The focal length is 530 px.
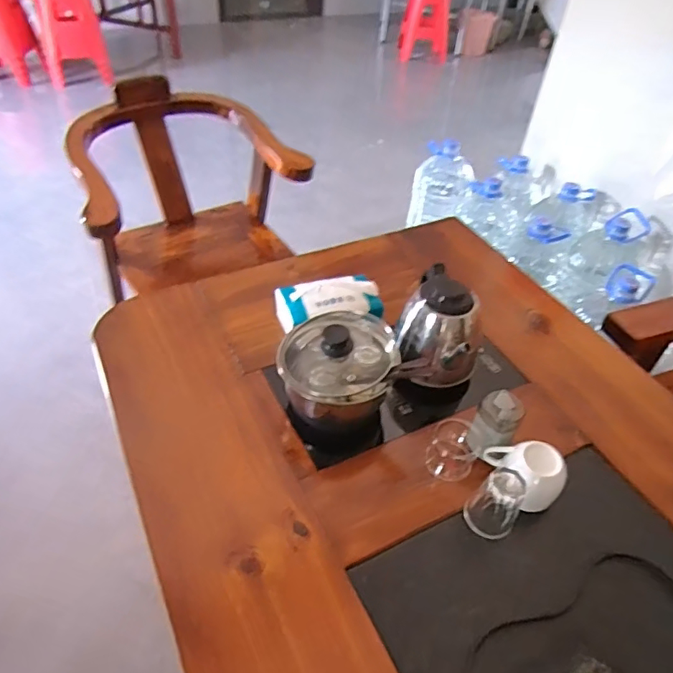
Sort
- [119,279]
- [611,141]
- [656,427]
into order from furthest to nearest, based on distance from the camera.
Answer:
[611,141] → [119,279] → [656,427]

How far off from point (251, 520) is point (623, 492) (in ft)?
1.58

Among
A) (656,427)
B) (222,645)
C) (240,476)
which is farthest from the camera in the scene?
(656,427)

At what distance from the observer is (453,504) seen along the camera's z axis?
68.1 cm

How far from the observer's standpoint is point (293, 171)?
4.954ft

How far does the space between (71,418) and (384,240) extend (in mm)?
1135

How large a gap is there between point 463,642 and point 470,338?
0.38m

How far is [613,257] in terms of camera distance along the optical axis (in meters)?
1.67

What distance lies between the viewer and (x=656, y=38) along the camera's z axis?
200.2cm

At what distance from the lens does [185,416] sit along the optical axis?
2.440 ft

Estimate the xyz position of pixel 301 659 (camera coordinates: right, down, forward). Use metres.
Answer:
(-0.035, 0.329, 0.541)

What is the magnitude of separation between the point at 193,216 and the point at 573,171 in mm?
1446

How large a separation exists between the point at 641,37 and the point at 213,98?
1.61 metres

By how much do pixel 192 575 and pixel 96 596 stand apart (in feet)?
2.83

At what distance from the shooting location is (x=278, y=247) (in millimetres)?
1699

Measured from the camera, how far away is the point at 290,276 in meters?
0.98

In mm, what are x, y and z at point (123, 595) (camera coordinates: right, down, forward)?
(-496, 604, 1238)

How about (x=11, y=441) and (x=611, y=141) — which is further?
(x=611, y=141)

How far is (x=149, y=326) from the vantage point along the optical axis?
0.87m

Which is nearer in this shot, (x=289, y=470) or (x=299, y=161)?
(x=289, y=470)

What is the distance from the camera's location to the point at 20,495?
150.7 cm

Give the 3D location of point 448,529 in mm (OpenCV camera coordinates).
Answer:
(138, 237, 653)

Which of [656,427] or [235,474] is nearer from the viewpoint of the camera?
[235,474]
